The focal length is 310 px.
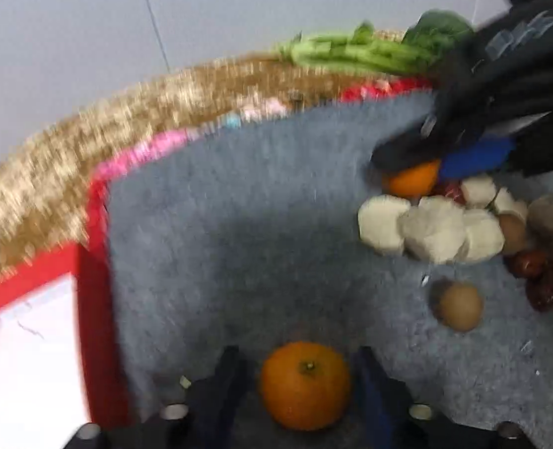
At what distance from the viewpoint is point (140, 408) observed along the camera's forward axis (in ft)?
0.32

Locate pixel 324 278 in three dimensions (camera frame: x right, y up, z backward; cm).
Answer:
(2.0, -2.2, -12.5)

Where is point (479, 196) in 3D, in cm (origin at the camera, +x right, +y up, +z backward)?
(10.4, 1.9, -13.4)

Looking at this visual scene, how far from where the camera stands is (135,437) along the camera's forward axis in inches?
2.43

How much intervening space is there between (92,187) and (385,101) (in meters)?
0.19

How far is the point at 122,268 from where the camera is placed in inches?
5.18

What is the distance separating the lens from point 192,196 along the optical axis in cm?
15.0

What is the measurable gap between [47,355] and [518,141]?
247mm

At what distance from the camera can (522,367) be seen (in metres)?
0.09

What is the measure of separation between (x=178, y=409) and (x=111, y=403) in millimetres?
46

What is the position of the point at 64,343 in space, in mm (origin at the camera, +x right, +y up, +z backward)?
(-105, -52, -115)

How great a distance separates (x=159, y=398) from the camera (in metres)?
0.10

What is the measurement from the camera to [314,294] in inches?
4.75

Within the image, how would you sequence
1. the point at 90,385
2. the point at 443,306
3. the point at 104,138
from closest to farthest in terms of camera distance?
the point at 90,385 → the point at 443,306 → the point at 104,138

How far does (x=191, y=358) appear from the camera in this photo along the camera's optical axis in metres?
0.11

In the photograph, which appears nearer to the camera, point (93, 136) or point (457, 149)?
point (457, 149)

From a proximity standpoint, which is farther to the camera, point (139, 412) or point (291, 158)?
point (291, 158)

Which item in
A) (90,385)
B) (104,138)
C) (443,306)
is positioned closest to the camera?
(90,385)

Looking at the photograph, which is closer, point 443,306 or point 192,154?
point 443,306

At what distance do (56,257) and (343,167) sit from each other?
0.15m

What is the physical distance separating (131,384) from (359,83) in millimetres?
226

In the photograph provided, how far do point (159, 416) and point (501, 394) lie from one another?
0.13m

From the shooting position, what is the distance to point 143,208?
0.489 ft
